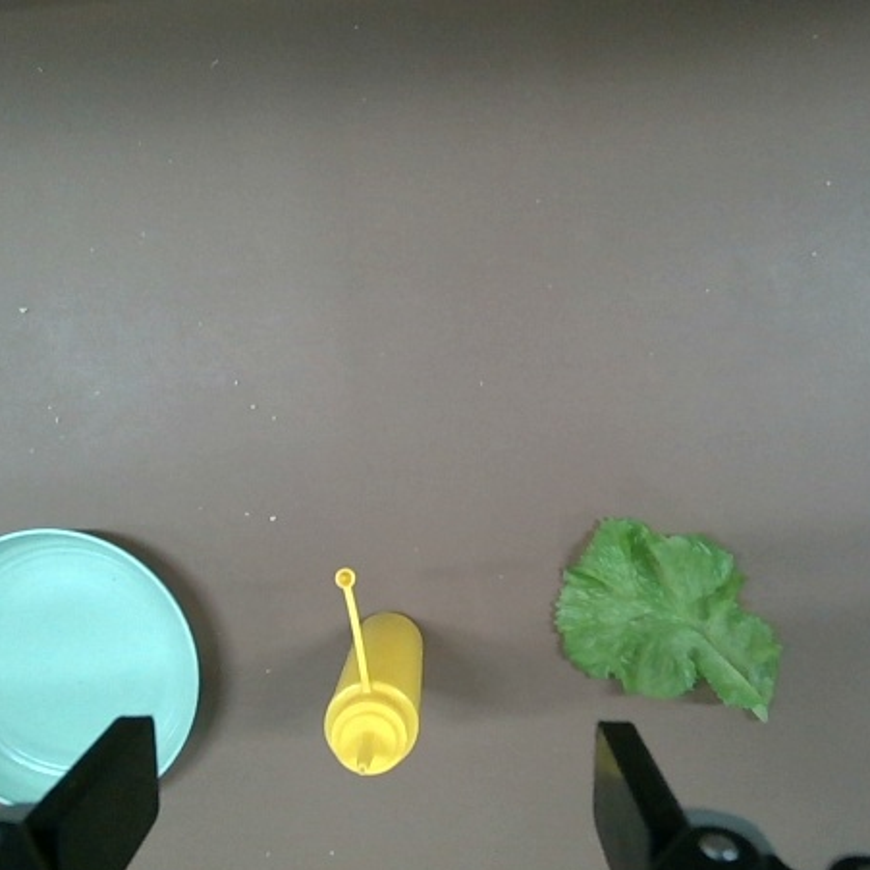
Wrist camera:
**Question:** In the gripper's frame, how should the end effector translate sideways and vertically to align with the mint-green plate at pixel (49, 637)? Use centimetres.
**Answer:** Move 25.5 centimetres to the left and 10.1 centimetres down.

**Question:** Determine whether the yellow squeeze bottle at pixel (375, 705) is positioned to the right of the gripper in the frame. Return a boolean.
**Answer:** False

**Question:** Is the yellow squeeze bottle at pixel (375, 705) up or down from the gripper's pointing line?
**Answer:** You'd move down.

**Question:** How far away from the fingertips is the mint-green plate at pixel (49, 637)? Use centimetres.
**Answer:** I'd put it at 44.4 centimetres.

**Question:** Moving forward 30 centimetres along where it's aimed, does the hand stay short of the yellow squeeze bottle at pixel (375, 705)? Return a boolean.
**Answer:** False

